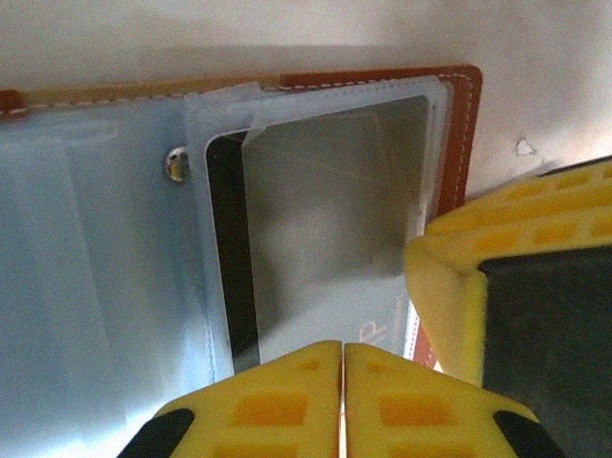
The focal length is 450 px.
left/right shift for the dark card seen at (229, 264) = left 2.3 cm
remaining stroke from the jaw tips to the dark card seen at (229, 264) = 0.6 cm
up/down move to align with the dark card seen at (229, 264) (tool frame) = up 2.1 cm
